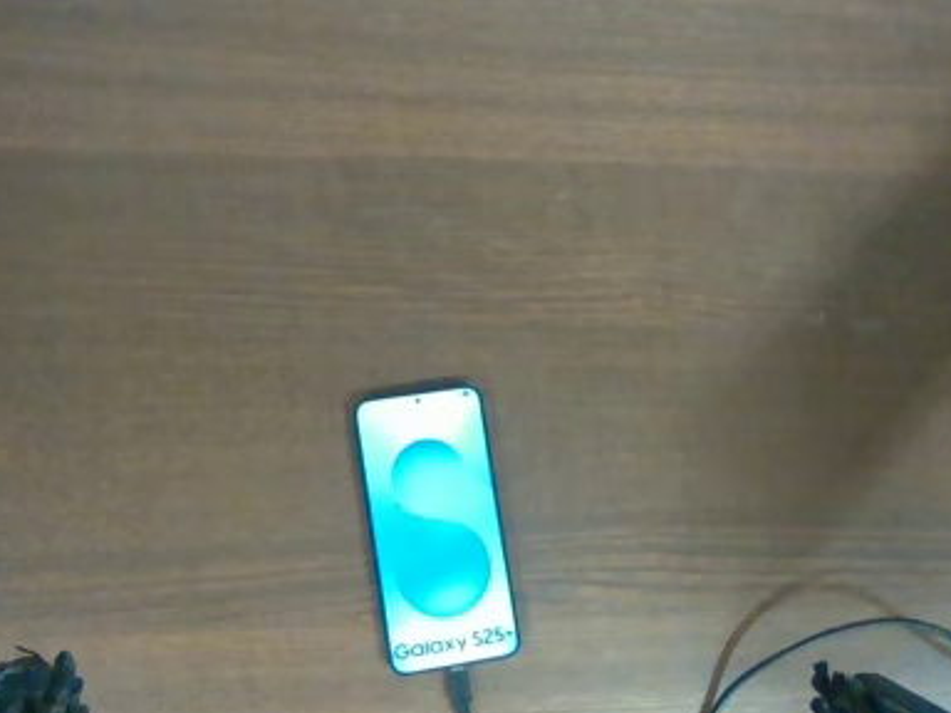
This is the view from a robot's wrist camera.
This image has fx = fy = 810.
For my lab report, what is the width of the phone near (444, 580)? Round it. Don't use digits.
Seven centimetres

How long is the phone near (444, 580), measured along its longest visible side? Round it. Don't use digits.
Sixteen centimetres

